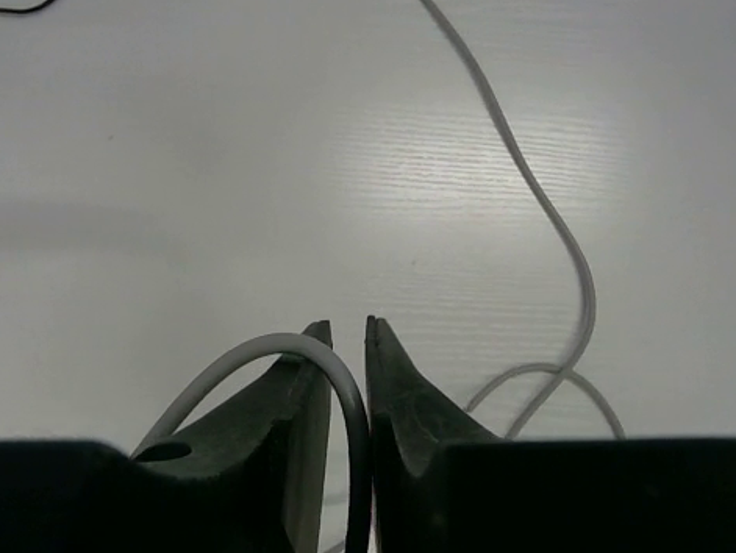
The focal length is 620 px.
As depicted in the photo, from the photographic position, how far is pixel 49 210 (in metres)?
0.34

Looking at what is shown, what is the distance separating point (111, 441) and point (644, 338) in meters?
0.29

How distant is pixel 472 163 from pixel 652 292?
12.0cm

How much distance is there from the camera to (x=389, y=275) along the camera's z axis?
334 millimetres

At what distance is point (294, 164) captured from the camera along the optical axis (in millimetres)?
340

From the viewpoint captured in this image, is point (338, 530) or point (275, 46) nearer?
point (338, 530)

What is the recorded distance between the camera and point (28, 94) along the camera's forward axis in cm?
34.4

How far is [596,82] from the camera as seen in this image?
34.2 centimetres

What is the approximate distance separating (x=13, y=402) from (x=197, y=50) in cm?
21.7

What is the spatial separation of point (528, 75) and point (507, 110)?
0.02 metres

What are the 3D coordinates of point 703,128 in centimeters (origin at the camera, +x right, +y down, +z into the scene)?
(18.8, -8.3, 33.9)

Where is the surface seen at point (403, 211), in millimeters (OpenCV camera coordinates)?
(20, -36, 337)

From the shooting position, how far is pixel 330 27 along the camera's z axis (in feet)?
1.13

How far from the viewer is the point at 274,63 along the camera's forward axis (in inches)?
13.55

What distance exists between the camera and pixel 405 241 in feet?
1.10
